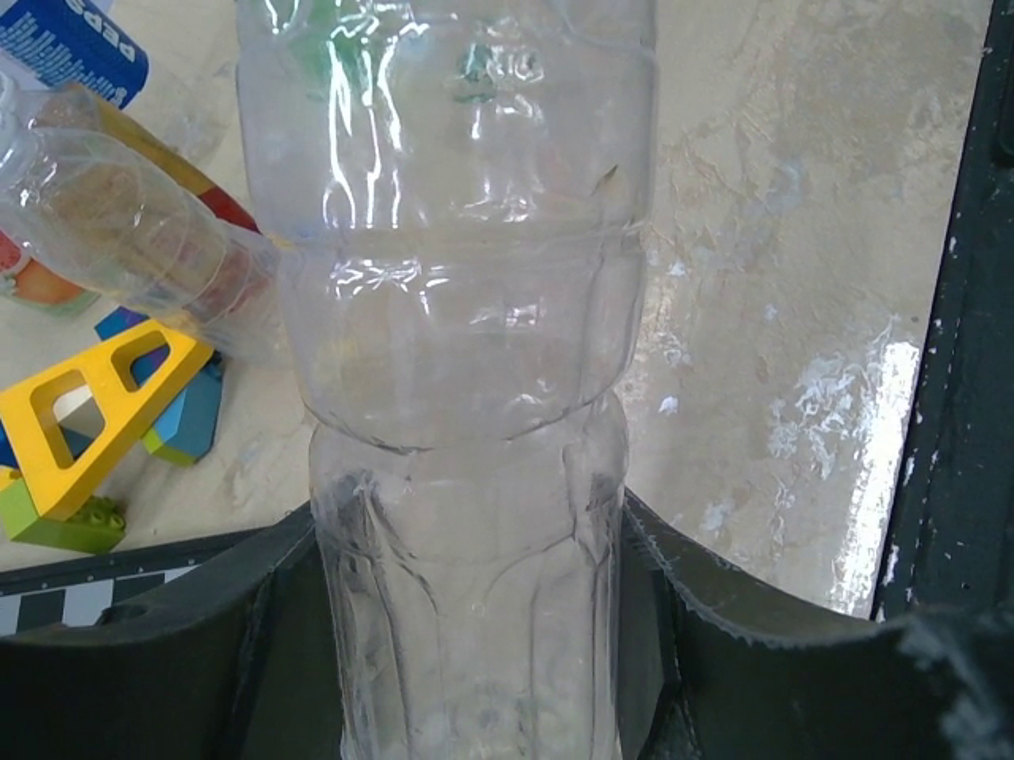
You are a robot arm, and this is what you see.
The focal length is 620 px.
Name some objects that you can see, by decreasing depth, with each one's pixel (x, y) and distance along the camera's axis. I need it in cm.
blue toy block: [119, 320]; 39.4 cm
blue toy block: [76, 442]; 38.3 cm
green toy block: [97, 528]; 37.1 cm
blue toy block: [187, 426]; 37.0 cm
blue can: [60, 41]; 36.8 cm
blue toy block: [7, 453]; 36.7 cm
green toy block: [154, 445]; 35.7 cm
yellow plastic toy block: [59, 486]; 33.7 cm

